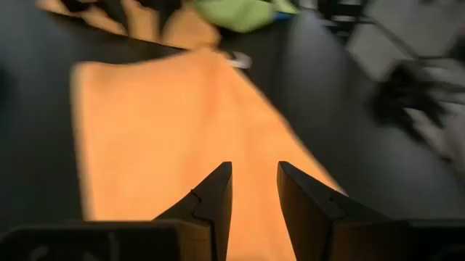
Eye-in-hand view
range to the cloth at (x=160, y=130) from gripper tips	165 mm.
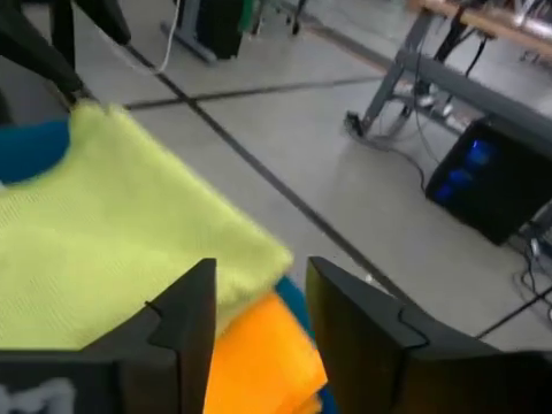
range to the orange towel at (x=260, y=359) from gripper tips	78 mm.
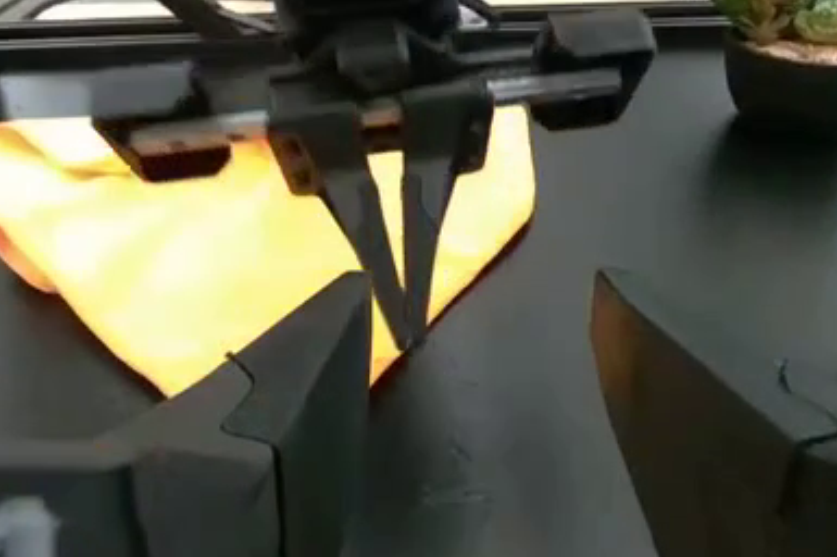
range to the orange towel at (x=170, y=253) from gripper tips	255 mm.
